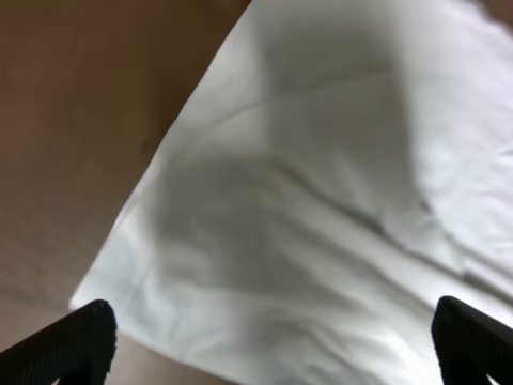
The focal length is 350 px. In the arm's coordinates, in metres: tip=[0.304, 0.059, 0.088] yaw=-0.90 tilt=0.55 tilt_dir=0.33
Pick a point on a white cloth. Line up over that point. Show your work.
White cloth: at (375, 176)
Going straight down, the gripper lands at: (229, 264)
Gap right in the picture: about 0.087 m
Gap up in the picture: about 0.052 m
Picture right, in the arm's axes = (cos(yaw), sin(yaw)) = (cos(-0.90), sin(-0.90)) = (0.622, -0.783)
Picture up, in the arm's axes = (-sin(yaw), cos(yaw)) = (0.783, 0.622)
Move = gap right * picture right + gap up * picture up = 0.087 * (0.622, -0.783) + 0.052 * (0.783, 0.622) = (0.095, -0.036) m
Goal = tip + move = (0.304, 0.059) + (0.095, -0.036) = (0.399, 0.023) m
Distance to move = sqrt(0.095^2 + (-0.036)^2) = 0.102 m
Lined up already (within 0.02 m)? 0.102 >= 0.02, so no
